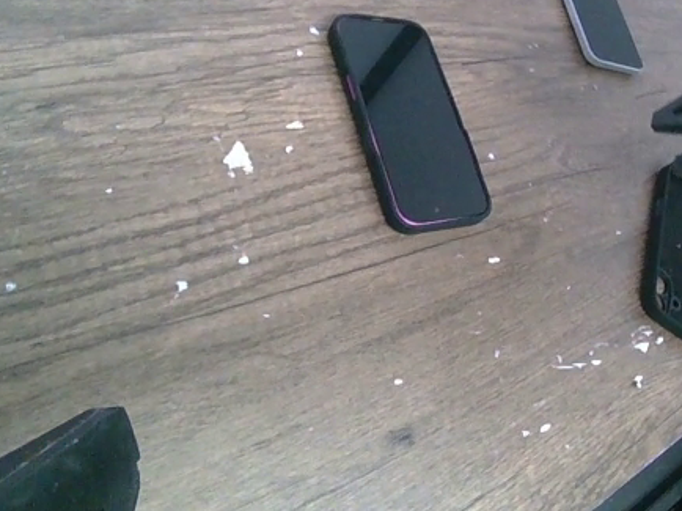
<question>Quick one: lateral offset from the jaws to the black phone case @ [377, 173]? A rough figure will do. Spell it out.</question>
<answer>left by one inch</answer>
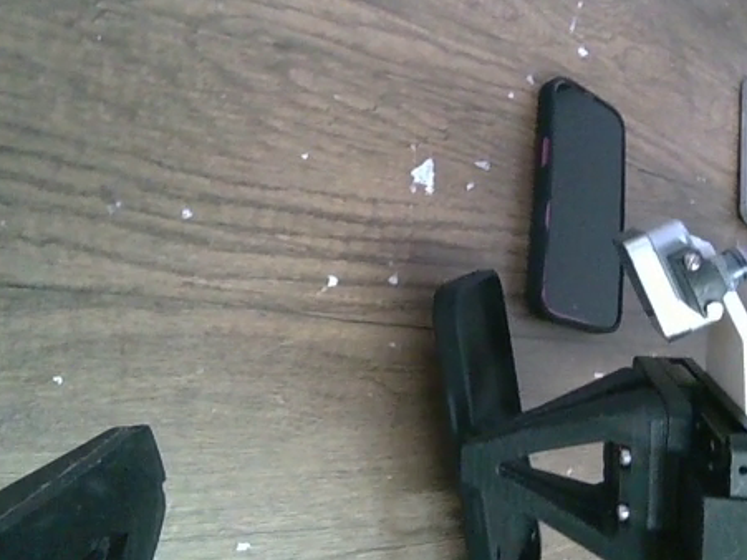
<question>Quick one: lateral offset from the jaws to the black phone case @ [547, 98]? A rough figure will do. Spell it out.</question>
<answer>right by two inches</answer>
